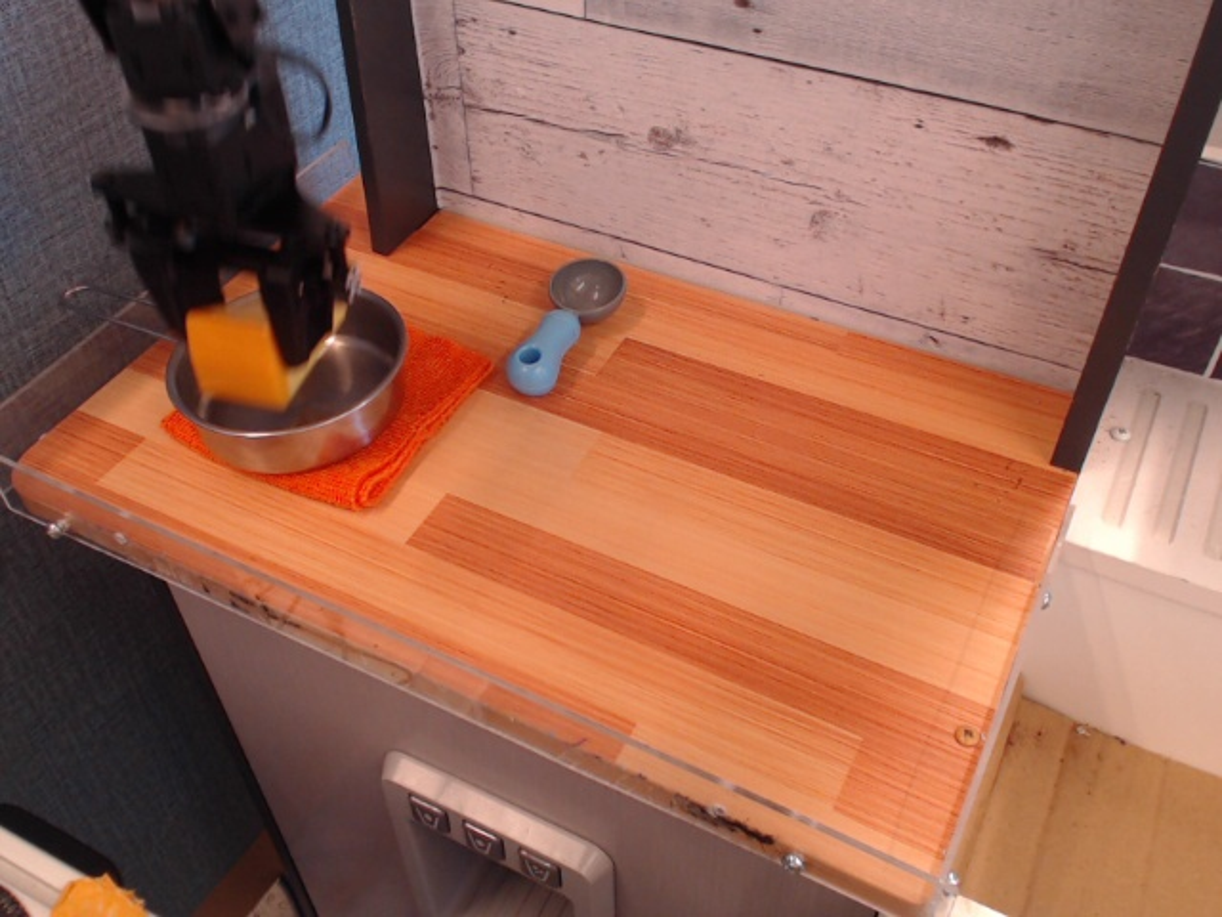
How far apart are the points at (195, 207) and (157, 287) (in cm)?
4.8
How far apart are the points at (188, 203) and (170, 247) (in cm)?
3.4
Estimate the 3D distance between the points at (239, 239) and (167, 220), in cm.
3.0
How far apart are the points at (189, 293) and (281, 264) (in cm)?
6.0
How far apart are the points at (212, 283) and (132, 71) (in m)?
0.11
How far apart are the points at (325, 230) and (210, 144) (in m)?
0.05
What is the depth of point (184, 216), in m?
0.41
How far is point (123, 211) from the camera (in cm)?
43.7
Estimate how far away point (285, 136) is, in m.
0.42
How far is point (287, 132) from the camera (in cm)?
42.6
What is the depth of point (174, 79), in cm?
37.2
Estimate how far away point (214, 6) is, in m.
0.36
